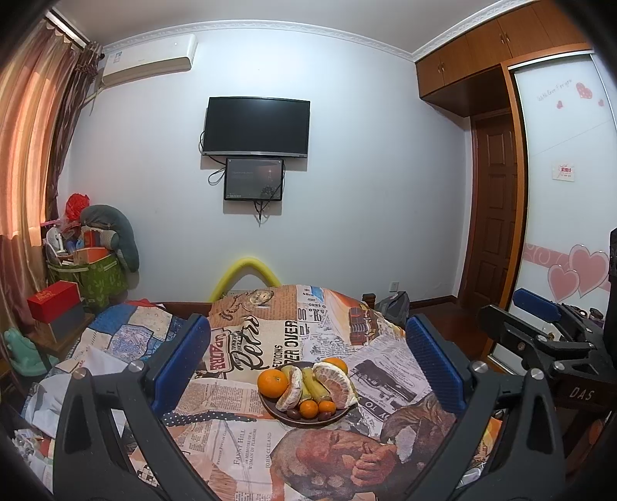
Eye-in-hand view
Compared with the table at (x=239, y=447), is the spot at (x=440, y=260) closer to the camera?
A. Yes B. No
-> B
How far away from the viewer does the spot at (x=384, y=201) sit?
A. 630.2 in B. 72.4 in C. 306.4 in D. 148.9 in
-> B
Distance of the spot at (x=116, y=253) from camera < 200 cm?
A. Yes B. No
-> A
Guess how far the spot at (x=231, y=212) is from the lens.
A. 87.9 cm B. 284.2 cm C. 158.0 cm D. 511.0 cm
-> C
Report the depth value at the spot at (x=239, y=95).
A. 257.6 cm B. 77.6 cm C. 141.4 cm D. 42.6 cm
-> C
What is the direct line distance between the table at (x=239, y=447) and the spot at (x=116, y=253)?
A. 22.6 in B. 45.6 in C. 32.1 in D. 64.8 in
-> D
